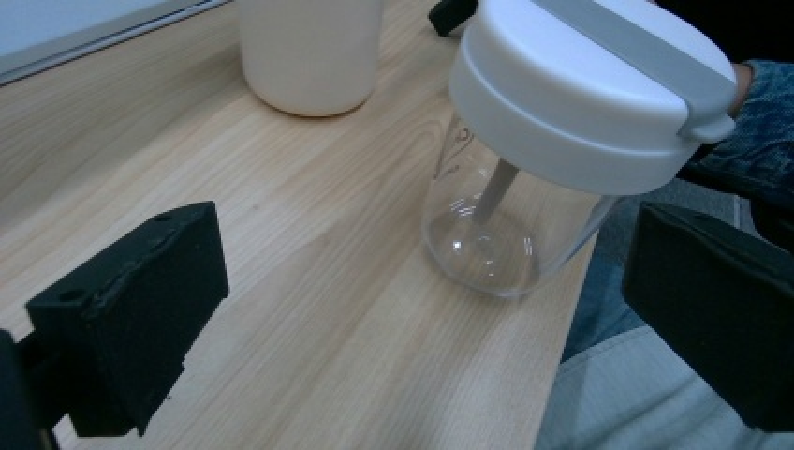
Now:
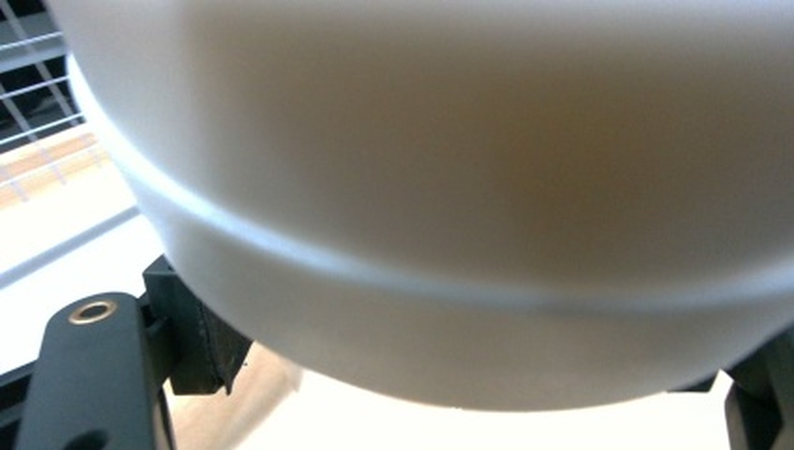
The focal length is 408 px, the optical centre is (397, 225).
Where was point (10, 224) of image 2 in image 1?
out of view
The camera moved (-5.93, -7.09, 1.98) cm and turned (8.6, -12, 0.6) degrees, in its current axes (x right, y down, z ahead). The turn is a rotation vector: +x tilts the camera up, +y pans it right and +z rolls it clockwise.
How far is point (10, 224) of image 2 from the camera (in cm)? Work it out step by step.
Match in image 1: out of view, so can't triangulate
Depth by eye ≈ 27.0 cm
